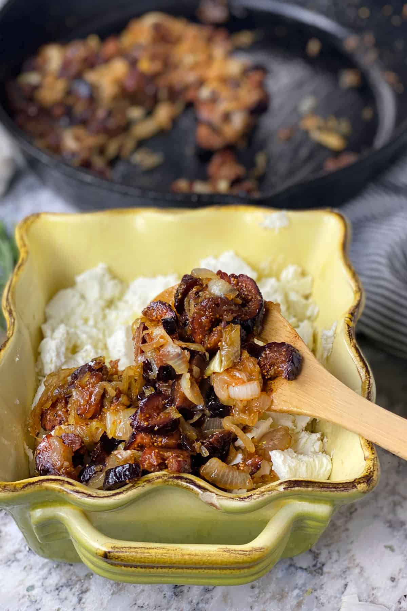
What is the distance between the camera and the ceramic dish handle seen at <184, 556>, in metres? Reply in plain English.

The ceramic dish handle seen at <184, 556> has a depth from the camera of 0.362 metres.

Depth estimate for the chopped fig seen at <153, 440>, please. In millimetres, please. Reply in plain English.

The depth of the chopped fig seen at <153, 440> is 388 millimetres.

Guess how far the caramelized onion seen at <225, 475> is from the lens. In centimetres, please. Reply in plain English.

Seen from the camera, the caramelized onion seen at <225, 475> lies at a depth of 38.5 centimetres.

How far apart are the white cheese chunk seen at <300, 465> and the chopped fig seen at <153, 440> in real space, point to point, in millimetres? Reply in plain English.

The real-world distance between the white cheese chunk seen at <300, 465> and the chopped fig seen at <153, 440> is approximately 63 millimetres.

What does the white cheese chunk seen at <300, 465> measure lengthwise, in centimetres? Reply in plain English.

The real-world length of the white cheese chunk seen at <300, 465> comes to approximately 2.5 centimetres.

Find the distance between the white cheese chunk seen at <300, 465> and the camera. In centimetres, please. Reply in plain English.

The white cheese chunk seen at <300, 465> lies at roughly 39.1 centimetres from the camera.

